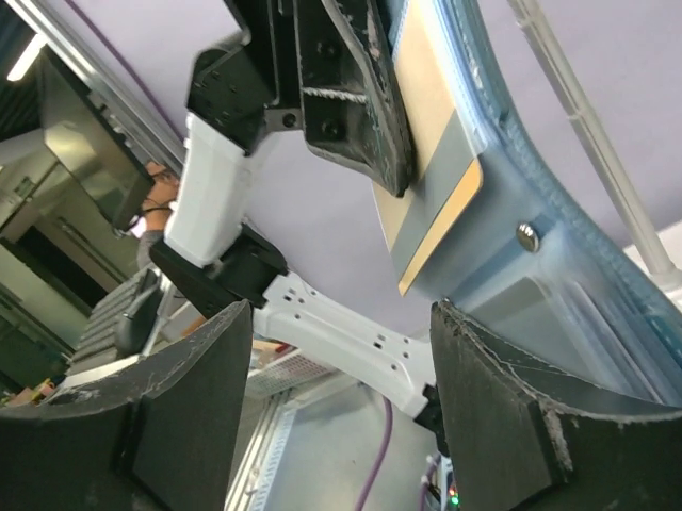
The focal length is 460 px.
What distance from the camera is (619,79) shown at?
57.3 centimetres

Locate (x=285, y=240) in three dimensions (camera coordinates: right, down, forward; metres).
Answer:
(-0.096, -0.027, 0.794)

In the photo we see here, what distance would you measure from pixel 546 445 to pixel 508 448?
0.054ft

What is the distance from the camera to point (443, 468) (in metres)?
0.56

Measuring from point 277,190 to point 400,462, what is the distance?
44.5cm

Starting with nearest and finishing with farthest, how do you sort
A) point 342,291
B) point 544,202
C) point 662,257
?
1. point 544,202
2. point 662,257
3. point 342,291

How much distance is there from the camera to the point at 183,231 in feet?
1.43

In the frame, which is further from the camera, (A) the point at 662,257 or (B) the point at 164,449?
(A) the point at 662,257

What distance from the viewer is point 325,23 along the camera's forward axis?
0.565ft

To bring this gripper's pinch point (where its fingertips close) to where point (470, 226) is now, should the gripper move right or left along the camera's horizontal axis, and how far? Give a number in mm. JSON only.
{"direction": "right", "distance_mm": 33}

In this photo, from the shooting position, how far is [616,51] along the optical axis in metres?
0.56

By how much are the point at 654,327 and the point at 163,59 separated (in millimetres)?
730

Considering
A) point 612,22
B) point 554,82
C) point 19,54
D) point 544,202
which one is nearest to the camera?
point 544,202

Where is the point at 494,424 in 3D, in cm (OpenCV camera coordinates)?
(2.8, 3.1, 8.4)

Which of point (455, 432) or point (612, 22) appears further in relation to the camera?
point (612, 22)

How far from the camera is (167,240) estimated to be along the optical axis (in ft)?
1.48

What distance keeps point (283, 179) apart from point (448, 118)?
644 mm

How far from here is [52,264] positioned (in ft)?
15.66

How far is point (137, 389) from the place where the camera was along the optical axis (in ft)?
0.26

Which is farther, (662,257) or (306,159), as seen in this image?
(306,159)

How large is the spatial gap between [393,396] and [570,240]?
0.39m

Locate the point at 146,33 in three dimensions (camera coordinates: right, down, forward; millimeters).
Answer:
(-278, -318, 659)

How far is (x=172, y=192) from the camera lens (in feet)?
2.16

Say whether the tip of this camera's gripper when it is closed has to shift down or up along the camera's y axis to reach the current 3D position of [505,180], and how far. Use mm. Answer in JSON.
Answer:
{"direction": "up", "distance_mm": 33}

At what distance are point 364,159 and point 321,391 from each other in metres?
0.81

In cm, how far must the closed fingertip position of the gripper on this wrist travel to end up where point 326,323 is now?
32.5

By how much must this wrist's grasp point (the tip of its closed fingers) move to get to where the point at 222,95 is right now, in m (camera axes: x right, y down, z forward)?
(-0.076, -0.120, 0.145)
